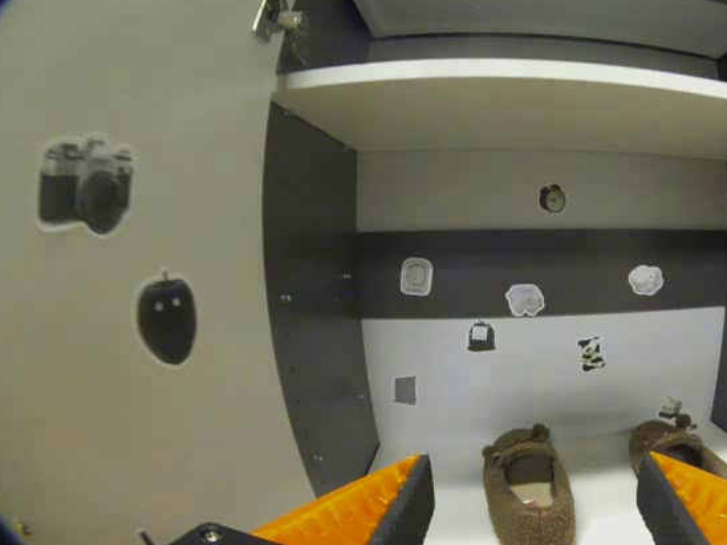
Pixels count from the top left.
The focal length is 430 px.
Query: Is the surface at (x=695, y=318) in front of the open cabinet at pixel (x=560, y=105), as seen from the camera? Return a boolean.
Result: False
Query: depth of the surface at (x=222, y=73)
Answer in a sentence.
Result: The camera is separated from the surface at (x=222, y=73) by 20.7 cm.
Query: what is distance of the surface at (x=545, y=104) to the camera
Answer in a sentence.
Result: The surface at (x=545, y=104) is at a depth of 29.6 cm.
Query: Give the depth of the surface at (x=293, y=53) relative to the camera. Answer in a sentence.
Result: The camera's distance to the surface at (x=293, y=53) comes out to 28.8 cm.
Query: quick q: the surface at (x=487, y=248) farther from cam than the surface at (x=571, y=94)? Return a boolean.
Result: True
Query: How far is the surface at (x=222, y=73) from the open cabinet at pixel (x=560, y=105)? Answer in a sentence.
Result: Between the surface at (x=222, y=73) and the open cabinet at pixel (x=560, y=105), the distance is 25.9 cm.
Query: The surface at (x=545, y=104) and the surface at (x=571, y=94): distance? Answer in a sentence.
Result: Measured point to point, the surface at (x=545, y=104) and the surface at (x=571, y=94) are 3.0 cm apart.
